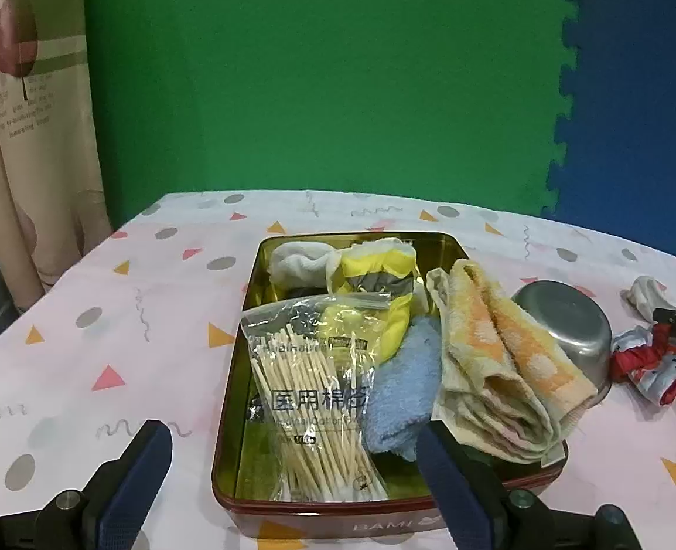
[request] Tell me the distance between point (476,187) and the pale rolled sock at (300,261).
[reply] 0.345m.
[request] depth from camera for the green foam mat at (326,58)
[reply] 0.441m.
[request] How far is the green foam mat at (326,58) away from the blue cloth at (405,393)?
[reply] 0.454m.
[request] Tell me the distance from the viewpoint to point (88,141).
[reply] 0.474m.
